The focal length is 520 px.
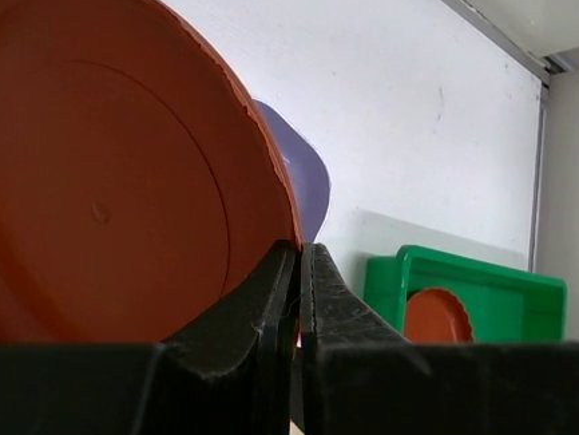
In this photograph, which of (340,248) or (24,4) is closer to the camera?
(24,4)

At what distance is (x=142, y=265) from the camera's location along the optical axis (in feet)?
0.522

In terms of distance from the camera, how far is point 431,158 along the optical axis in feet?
2.035

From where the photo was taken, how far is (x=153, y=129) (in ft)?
0.467

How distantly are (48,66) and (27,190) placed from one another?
43 mm

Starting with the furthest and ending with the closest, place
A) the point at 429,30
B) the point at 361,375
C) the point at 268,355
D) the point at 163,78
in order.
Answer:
the point at 429,30
the point at 163,78
the point at 268,355
the point at 361,375

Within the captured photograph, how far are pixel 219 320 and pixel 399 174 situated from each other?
0.516 m

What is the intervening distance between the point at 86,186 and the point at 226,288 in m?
0.054

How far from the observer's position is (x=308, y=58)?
49.8 cm

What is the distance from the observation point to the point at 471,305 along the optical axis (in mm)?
670

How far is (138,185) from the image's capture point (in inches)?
5.95

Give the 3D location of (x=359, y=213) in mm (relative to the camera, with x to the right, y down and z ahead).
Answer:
(73, -4, 543)

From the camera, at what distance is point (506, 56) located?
73.7 centimetres

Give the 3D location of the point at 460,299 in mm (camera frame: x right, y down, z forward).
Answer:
(217, 103, 655)

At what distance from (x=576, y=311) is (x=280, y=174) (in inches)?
31.44

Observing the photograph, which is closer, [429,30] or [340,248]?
[340,248]

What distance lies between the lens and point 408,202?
594 mm
